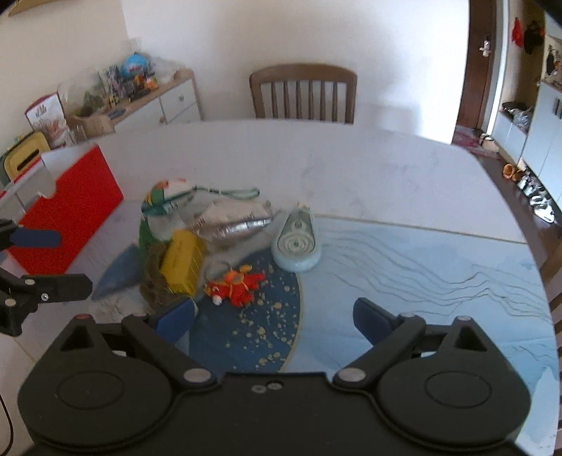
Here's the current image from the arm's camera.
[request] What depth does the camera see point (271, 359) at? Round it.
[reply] ~20 cm
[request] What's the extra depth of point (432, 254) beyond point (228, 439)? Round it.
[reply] ~22 cm
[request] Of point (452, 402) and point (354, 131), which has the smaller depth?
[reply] Point (452, 402)
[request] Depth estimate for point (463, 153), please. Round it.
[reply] ~40 cm
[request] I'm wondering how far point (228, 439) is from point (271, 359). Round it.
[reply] ~17 cm
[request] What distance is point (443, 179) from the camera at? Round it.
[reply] ~34 cm
